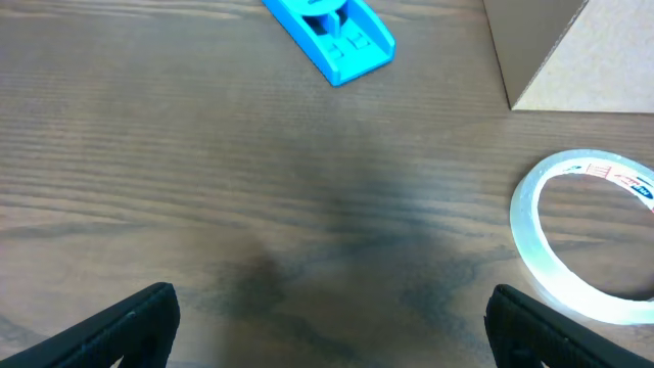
[request] To reach the tape roll seen at (603, 307) starting at the blue pack seen at (339, 32), which would be the wrong way to move in the image, left or right?
[reply] Left.
[request] If the blue pack seen at (339, 32) and the tape roll seen at (603, 307) swapped places, which way would the blue pack seen at (339, 32) have to move across the image, right or left?
[reply] Right.
[request] Cutting a taut straight cable from the camera to each object, which object, the blue pack seen at (339, 32) or the tape roll seen at (603, 307), gets the longer cable?
[reply] The blue pack.
